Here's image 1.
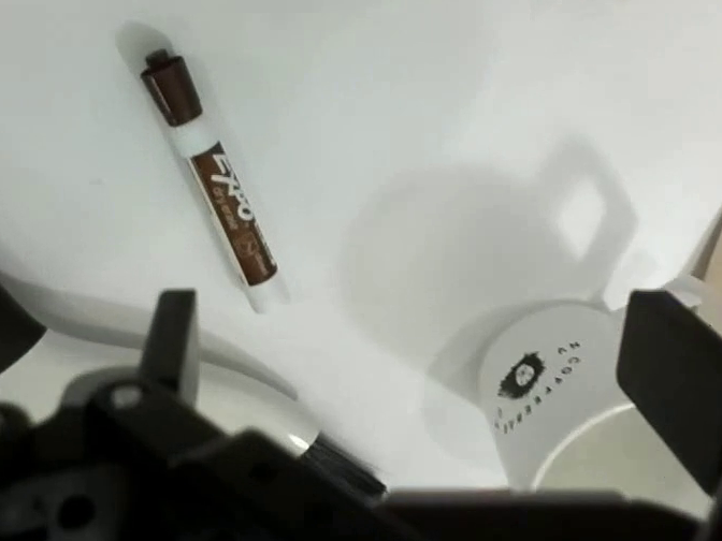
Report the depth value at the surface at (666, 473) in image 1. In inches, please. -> 14.7 inches.
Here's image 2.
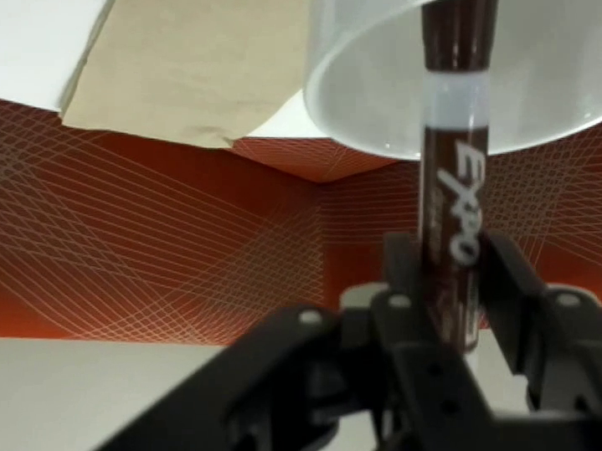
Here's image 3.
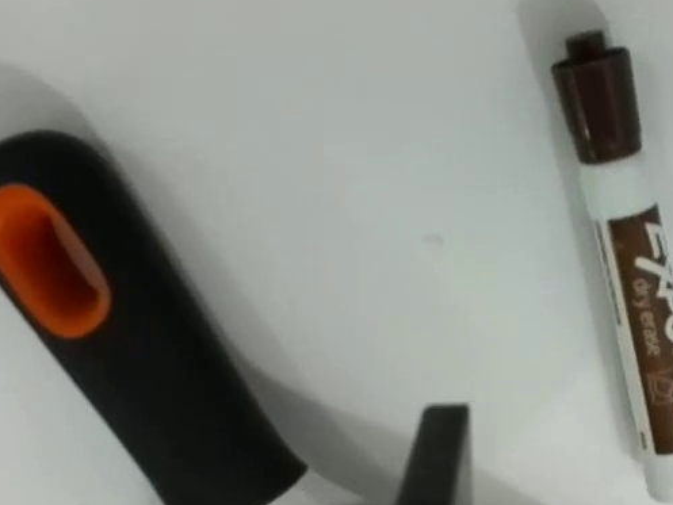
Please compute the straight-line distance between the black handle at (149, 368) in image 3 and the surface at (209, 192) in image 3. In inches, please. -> 1.8 inches.
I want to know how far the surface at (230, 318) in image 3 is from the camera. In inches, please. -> 10.6 inches.
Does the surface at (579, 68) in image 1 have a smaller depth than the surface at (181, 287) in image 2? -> Yes.
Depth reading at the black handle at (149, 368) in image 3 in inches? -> 9.7 inches.
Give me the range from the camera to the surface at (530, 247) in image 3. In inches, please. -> 9.8 inches.
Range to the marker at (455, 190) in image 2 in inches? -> 6.0 inches.
